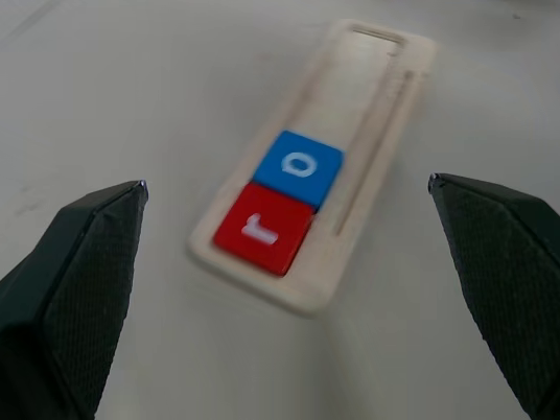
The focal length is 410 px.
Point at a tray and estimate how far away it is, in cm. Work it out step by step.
Location: (378, 96)
Edge pixels: (260, 130), (382, 184)
Size in the image = √((382 - 260)² + (184 - 130)²) = 133 px
Actual size ≈ 6.6 cm
Depth = focal length × actual size / size in the image = 410 × 6.6 / 133 = 20.3 cm
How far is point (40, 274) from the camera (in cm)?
6.2
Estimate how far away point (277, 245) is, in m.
0.170
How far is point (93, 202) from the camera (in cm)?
8.1
